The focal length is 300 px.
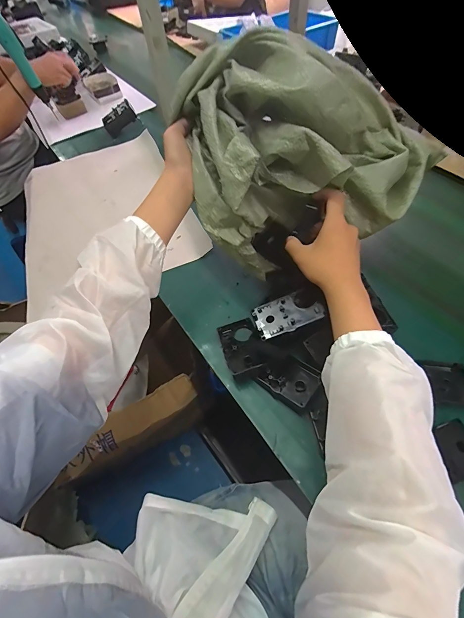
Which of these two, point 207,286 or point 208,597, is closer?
point 208,597

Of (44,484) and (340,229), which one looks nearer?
(44,484)

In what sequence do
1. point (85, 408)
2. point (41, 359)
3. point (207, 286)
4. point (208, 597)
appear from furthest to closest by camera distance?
1. point (207, 286)
2. point (208, 597)
3. point (85, 408)
4. point (41, 359)

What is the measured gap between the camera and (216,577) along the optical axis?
15.24 inches

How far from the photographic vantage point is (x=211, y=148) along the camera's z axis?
383mm

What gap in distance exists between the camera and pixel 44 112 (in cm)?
110.4

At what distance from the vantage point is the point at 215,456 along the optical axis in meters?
1.048

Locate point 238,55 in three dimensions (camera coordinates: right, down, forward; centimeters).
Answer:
(0.8, -33.8, 39.4)

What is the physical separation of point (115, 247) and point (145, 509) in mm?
386

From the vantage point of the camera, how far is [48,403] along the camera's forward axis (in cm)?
28.2

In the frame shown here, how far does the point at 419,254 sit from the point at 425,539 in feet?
3.034

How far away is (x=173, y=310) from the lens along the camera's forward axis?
1.790 ft

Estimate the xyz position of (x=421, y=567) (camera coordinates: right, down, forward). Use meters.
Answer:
(0.126, 0.172, 0.196)

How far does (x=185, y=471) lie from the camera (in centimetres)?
104.2

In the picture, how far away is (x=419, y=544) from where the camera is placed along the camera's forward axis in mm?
203

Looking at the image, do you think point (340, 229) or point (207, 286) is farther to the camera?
point (207, 286)

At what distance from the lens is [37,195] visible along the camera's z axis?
79.3 cm

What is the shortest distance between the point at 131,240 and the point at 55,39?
6.058 ft

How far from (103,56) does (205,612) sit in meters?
2.225

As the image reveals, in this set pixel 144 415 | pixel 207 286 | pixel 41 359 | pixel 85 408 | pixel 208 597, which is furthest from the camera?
pixel 144 415

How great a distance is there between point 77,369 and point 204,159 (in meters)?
0.344

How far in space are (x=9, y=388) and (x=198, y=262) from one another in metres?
0.399

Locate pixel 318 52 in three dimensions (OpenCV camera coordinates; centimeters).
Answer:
(11.4, -33.7, 38.8)
